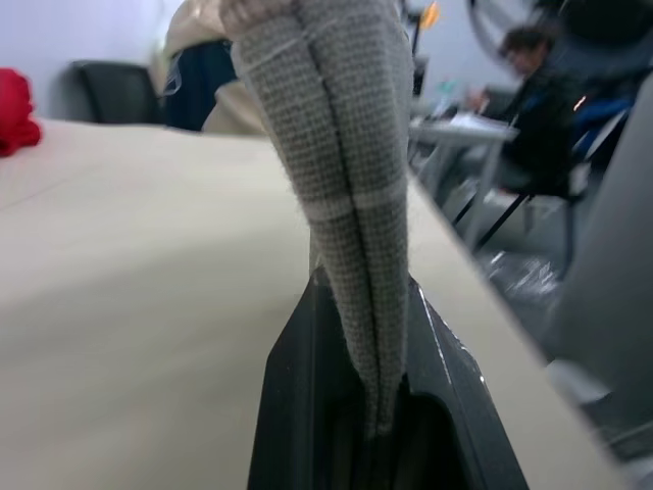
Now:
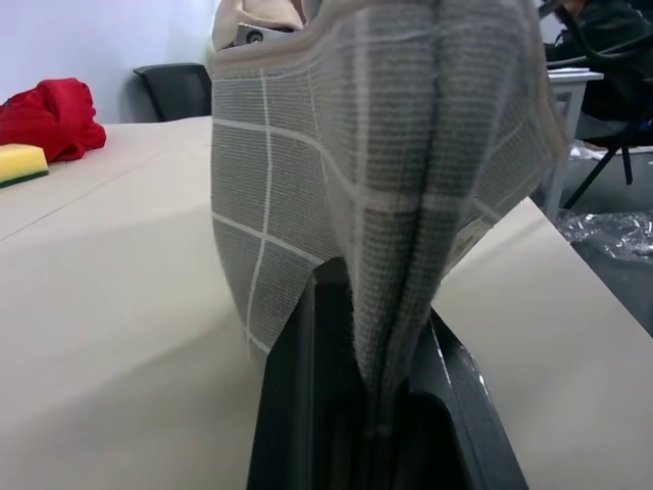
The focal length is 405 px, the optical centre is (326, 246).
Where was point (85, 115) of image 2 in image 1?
[21, 111]
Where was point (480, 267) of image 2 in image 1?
hidden
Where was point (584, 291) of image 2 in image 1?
[496, 338]
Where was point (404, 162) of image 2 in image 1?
moved
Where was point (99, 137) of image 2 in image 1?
[34, 134]
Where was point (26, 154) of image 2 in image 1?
out of view
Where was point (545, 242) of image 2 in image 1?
[468, 292]
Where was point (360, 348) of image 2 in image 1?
on the gripper
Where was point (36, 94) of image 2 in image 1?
out of view
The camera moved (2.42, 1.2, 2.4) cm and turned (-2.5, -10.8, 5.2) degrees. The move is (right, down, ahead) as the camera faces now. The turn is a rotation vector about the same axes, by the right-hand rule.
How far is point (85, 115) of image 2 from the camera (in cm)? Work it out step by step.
Same point in image 1: (21, 111)
Lens distortion: small
Without the rotation = (21, 111) rotated by (2.5, 10.8, -5.2) degrees = (114, 130)
Parallax in x = 114 - 85 = 29 px
Pixels from centre = 114 - 326 = -212 px
Depth = (focal length * move right - pixels from centre * move ahead) / parallax = (405 * 2.42 - (-212) * 2.4) / 29 = (980.1 - (-508.8)) / 29 = 1488.9 / 29 = 51.3 cm
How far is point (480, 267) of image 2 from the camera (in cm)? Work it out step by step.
Same point in image 1: hidden, so can't triangulate
Depth by eye ~ 22.5 cm
